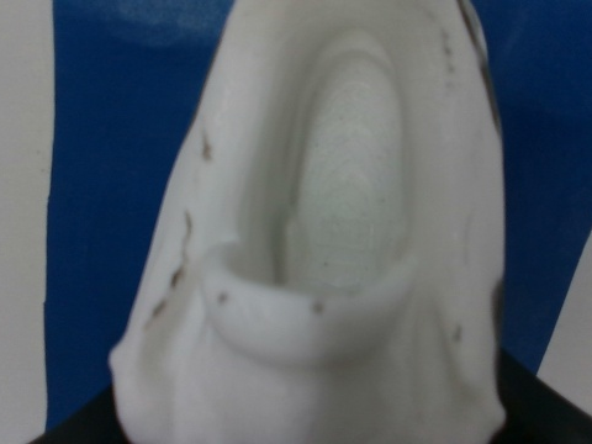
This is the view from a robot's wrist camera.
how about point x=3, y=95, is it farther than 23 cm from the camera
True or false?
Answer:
false
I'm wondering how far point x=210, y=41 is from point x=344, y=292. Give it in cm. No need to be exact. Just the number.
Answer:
6
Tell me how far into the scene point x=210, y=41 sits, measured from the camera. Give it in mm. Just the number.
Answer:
121
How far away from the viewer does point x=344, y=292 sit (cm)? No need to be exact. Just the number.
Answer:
11
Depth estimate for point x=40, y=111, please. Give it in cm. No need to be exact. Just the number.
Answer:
13
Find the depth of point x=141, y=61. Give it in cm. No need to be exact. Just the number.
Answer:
12
